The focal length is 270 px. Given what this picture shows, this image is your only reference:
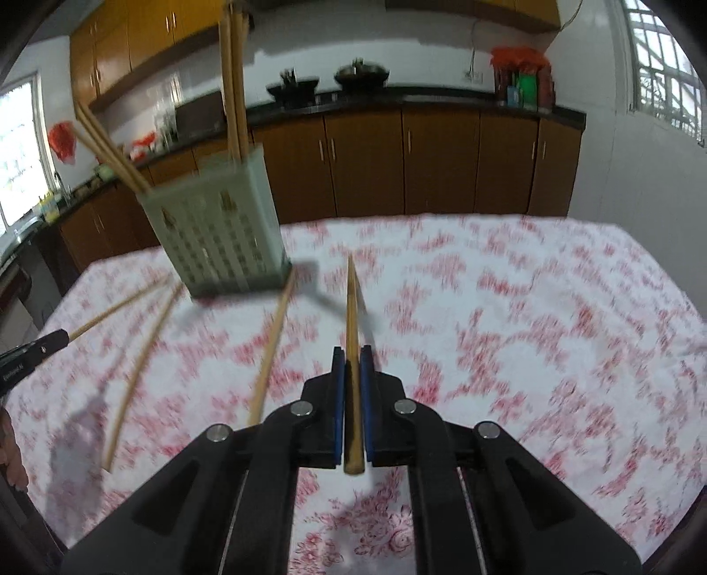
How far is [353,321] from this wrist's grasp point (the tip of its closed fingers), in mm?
31

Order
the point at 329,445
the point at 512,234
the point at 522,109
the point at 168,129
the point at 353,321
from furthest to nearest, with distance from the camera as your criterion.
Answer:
the point at 168,129, the point at 522,109, the point at 512,234, the point at 353,321, the point at 329,445

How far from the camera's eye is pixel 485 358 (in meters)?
0.198

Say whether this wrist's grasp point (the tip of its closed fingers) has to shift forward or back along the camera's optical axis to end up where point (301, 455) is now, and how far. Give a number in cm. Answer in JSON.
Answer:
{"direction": "back", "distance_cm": 6.8}

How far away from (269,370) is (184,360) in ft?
0.317

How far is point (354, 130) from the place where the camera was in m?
1.173

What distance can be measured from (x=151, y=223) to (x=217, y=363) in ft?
0.524

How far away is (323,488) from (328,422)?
110 millimetres

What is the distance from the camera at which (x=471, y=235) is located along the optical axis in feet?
1.126

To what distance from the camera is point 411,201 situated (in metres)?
1.421

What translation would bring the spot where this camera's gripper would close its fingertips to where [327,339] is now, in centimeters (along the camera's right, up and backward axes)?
(-2.2, -0.7, -10.4)

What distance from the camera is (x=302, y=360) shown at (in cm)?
21.8

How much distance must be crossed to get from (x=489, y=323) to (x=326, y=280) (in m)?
0.174

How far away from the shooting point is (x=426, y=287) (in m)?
0.274

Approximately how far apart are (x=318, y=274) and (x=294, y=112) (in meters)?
1.195

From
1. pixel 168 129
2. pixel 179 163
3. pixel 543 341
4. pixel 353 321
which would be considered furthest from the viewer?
pixel 168 129

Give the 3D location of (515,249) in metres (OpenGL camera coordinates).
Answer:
(0.217, 0.051, -0.311)

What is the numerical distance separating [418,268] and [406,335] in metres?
0.098

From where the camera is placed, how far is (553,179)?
122.2 cm

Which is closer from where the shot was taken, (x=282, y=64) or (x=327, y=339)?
(x=327, y=339)

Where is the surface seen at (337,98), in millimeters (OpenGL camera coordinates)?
(-73, 1010, -1192)

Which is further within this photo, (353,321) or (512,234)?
(512,234)

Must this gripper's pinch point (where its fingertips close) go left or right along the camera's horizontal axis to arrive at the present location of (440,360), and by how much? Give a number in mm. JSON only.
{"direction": "right", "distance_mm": 70}

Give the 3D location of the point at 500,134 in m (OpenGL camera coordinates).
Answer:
(0.792, 0.820, -1.115)

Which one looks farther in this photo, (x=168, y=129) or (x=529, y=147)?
(x=168, y=129)

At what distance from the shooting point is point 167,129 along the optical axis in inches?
57.23

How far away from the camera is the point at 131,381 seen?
0.200m
